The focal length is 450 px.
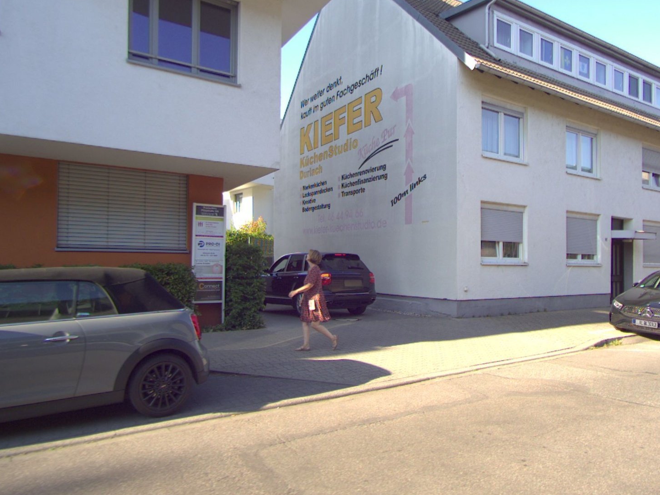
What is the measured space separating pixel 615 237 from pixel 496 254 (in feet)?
22.2

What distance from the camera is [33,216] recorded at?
7.97 meters

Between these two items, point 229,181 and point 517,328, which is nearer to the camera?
point 517,328

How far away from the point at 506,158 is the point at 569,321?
4.56 meters

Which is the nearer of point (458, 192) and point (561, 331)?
point (561, 331)

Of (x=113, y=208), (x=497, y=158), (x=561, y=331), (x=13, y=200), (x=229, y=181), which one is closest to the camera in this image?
(x=13, y=200)

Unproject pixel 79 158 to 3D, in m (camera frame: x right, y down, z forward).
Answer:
(-4.70, -1.59, 8.43)

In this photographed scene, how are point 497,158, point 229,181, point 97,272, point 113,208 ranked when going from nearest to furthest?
point 97,272 → point 113,208 → point 229,181 → point 497,158

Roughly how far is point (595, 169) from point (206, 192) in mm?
12787

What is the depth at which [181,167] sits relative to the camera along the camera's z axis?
941 centimetres

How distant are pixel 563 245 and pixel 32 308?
1426 centimetres

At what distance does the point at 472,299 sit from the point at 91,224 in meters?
9.05

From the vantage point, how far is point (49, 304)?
409 cm

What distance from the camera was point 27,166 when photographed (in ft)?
25.9

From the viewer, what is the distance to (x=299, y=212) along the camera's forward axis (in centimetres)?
1868

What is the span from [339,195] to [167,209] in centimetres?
782

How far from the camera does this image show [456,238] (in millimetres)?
11447

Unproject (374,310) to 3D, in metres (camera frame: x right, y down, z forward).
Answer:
(1.12, 1.54, 11.42)

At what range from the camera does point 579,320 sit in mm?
10579

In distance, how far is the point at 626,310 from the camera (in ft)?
30.5

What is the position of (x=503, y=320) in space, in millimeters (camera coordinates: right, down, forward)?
(4006, 1622, 10325)

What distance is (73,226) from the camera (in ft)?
27.4

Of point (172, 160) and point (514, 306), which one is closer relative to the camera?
point (172, 160)
